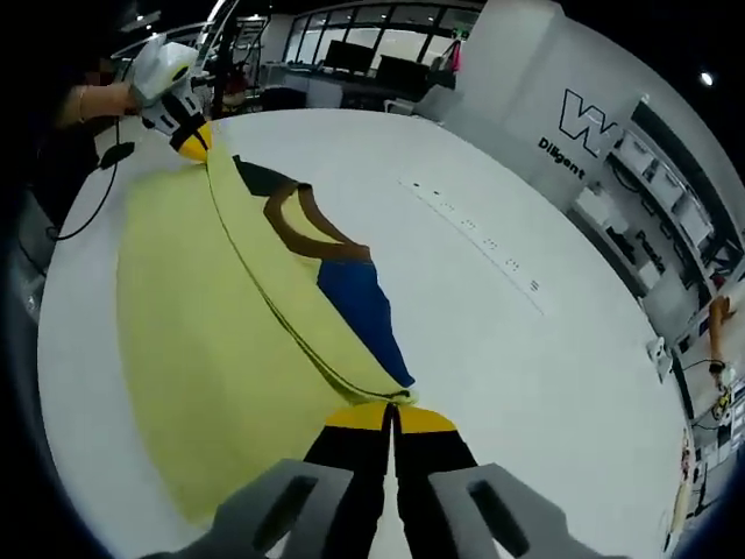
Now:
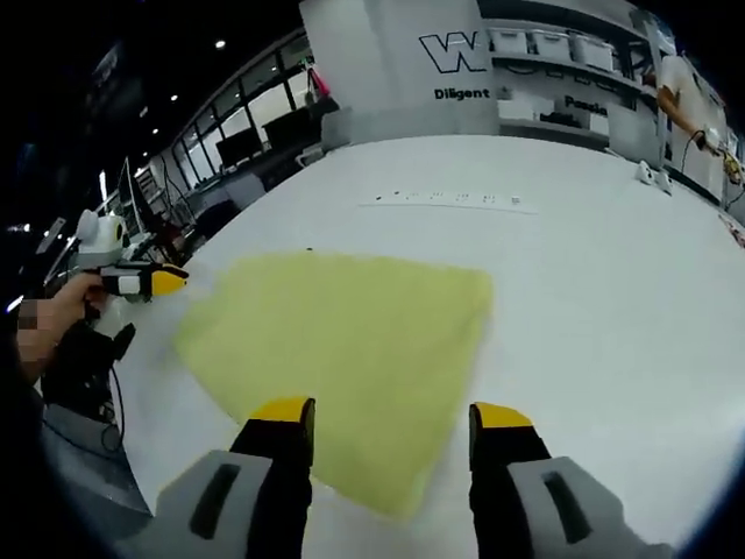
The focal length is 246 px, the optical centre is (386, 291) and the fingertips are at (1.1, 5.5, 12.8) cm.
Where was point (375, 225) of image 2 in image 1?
[391, 207]
